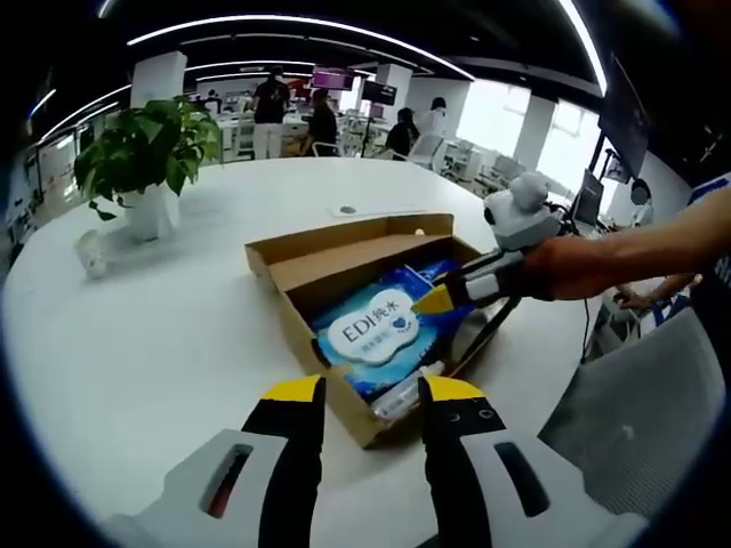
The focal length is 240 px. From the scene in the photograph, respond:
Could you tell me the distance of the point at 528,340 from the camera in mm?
342

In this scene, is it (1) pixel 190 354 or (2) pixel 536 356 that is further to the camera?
(2) pixel 536 356

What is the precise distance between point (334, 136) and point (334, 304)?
2.695 meters

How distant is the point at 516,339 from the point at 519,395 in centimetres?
10.9

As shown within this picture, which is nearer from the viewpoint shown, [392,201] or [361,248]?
[361,248]

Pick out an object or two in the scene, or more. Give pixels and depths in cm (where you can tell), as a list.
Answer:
- white tabletop (147, 330)
- small bottle (402, 396): 21.6 cm
- potted plant (143, 154)

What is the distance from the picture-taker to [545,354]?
1.055 ft

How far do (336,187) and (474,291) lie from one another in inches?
24.23

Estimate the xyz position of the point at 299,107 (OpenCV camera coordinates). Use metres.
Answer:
(-1.737, -3.818, 4.470)

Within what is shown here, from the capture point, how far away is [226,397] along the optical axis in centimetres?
19.5

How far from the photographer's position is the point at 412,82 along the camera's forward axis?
5557mm

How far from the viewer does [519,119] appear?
376.0 cm

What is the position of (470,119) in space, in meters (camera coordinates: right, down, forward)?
(2.307, -3.706, 4.667)

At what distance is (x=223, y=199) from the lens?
1.764 ft

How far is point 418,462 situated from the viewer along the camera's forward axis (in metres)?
0.183

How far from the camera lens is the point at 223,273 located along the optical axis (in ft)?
1.097

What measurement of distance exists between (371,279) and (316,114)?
2.686 metres

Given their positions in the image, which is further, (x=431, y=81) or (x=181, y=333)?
(x=431, y=81)
